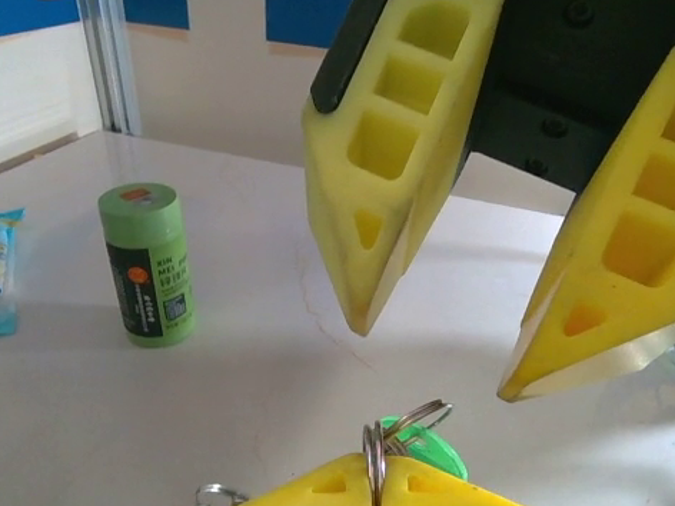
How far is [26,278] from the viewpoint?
477 millimetres

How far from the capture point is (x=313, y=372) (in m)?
0.39

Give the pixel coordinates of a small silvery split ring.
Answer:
[373, 448]

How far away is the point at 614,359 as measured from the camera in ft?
0.28

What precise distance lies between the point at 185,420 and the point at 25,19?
58.5 cm

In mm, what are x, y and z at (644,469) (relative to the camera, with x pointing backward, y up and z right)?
(-325, -132, 187)

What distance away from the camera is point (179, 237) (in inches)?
14.98

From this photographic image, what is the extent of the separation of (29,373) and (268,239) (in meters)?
0.24

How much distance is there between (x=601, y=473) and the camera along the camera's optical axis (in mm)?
322

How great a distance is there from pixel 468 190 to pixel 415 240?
0.64m

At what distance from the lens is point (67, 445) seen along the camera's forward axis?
33.1 centimetres

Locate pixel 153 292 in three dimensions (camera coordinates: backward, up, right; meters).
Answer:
(-0.382, -0.027, -0.123)

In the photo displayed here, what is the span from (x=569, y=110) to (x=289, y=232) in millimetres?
440

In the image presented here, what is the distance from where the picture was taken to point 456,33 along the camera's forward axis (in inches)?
4.07

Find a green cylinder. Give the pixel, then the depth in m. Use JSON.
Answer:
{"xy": [148, 263], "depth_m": 0.371}

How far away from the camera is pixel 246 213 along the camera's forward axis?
0.59m

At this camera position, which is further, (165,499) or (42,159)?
(42,159)

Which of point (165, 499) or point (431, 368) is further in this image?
point (431, 368)

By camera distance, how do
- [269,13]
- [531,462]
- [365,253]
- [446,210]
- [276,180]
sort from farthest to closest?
[269,13] → [276,180] → [446,210] → [531,462] → [365,253]
